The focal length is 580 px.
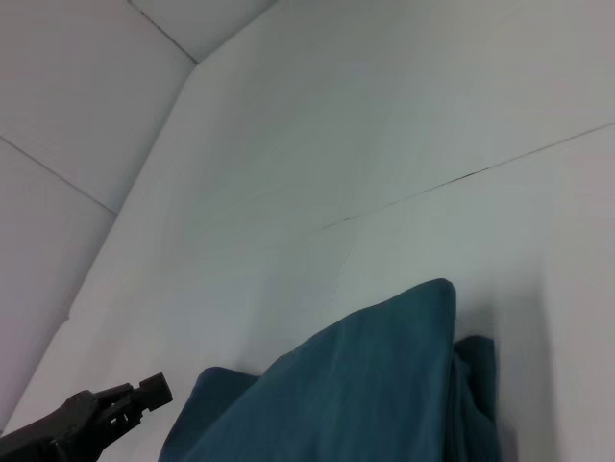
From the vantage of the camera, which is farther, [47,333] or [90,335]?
[47,333]

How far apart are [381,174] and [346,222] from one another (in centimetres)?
5.2

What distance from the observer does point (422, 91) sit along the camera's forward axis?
1.735 ft

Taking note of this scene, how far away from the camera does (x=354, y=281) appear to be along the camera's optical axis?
1.453ft

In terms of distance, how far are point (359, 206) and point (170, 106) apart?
0.778 metres

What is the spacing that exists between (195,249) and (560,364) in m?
0.486

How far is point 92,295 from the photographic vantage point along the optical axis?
2.879 ft

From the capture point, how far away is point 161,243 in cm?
79.0

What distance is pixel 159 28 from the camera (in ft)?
3.778

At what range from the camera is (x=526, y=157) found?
38.9cm

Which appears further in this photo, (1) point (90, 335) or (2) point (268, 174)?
(1) point (90, 335)

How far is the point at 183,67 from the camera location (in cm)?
119.5

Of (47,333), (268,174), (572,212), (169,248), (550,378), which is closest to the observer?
(550,378)

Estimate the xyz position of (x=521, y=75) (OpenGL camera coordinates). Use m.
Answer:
(0.157, 0.119, -0.442)

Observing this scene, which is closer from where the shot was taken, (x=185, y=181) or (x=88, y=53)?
(x=185, y=181)

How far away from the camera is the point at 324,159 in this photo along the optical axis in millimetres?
589

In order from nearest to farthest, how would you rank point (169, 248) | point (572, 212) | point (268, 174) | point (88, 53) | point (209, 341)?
point (572, 212), point (209, 341), point (268, 174), point (169, 248), point (88, 53)

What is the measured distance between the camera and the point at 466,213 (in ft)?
1.306

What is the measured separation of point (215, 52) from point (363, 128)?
68.6 centimetres

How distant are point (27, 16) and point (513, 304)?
0.957 meters

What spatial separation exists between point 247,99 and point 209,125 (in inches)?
3.85

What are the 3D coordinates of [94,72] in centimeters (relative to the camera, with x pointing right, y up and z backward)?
(-39.0, 28.8, -105.0)

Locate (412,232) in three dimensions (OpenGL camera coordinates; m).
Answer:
(0.073, 0.001, -0.427)
